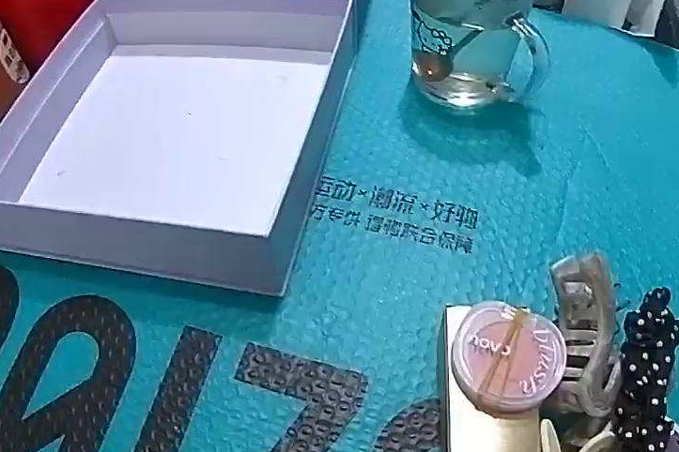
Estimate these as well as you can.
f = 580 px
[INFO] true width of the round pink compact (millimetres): 53
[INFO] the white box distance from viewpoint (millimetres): 385
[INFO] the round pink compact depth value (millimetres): 260
